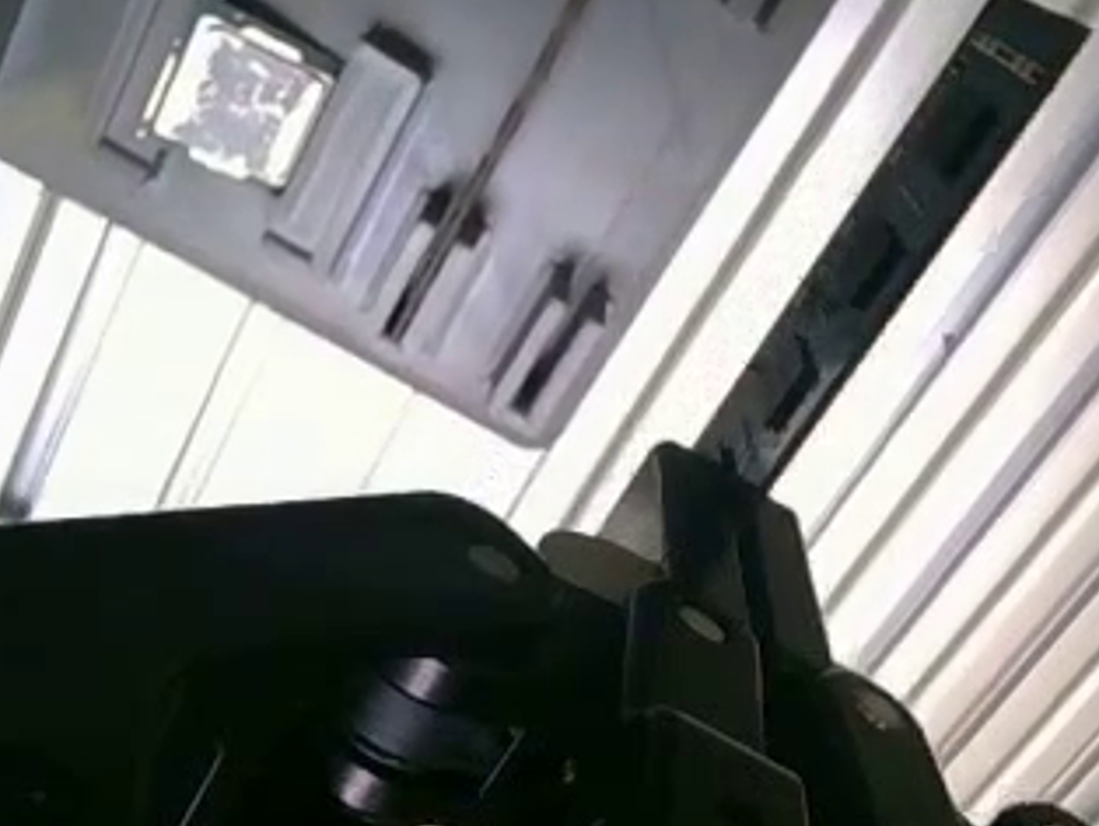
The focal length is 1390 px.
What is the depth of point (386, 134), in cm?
32.3
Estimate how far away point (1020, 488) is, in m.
0.386
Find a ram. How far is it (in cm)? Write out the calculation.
Location: (890, 204)
Opposite edges: (739, 467), (1044, 9)
Size in the image = √((1044 - 739)² + (467 - 9)²) = 550 px
Physical size ≈ 5.7 cm
Distance from the camera = focal length × physical size / size in the image = 1390 × 5.7 / 550 = 14.4 cm
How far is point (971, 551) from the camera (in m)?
0.396
